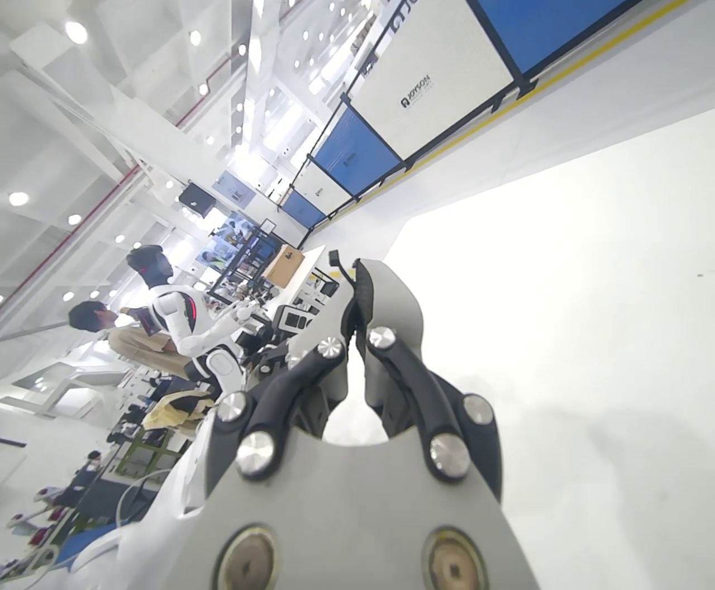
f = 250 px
Question: Work out whether point (193, 90) or point (207, 515) is the more distant one.
Answer: point (193, 90)

Question: Along the viewing direction, how far away is point (460, 67), in m?
Answer: 2.1 metres

Question: Give me the direct distance from point (222, 203) to point (608, 324). Give it in m.
Answer: 4.7 metres

